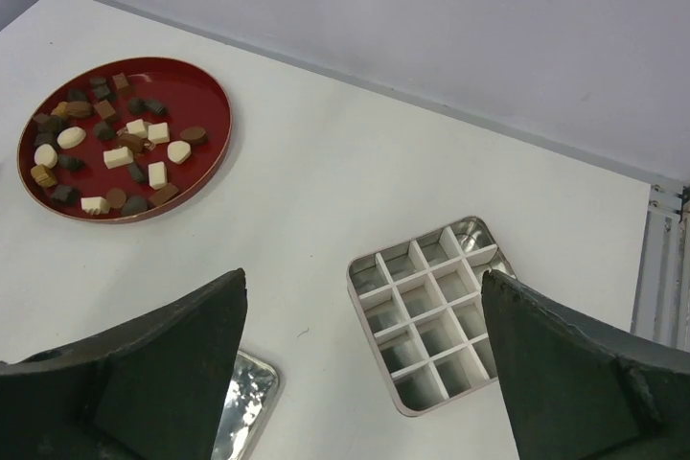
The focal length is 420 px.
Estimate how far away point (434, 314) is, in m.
0.454
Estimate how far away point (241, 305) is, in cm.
14.3
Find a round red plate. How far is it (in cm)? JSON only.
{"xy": [164, 79], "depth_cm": 67.0}
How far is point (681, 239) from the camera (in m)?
0.583
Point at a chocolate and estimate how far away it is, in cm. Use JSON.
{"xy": [167, 192], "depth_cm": 56.3}
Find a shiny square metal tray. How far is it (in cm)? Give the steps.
Location: (415, 282)
Endpoints: (412, 239), (475, 389)
Size in pixels = √((475 - 412)² + (389 - 239)²) = 163 px
True size ≈ 17.9 cm
Distance from the camera = focal length × true size / size in pixels = 420 × 17.9 / 163 = 46.1 cm
